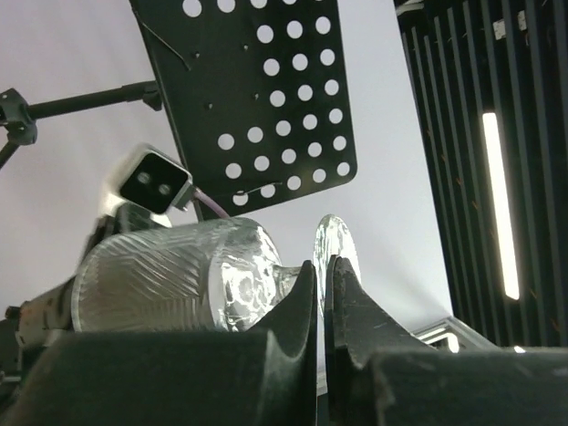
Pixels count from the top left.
deeper of the spot at pixel (479, 217) and the spot at pixel (4, 309) = the spot at pixel (479, 217)
deeper of the spot at pixel (453, 220) and the spot at pixel (493, 212) = the spot at pixel (453, 220)
deeper of the spot at pixel (232, 170) and the spot at pixel (565, 185) = the spot at pixel (565, 185)
Euclidean distance the spot at pixel (565, 185) to the spot at pixel (453, 220) = 1.15 metres
estimated depth of the spot at pixel (15, 225) = 0.77 metres
distance between the spot at pixel (493, 212) and the spot at pixel (15, 225) = 2.55 metres
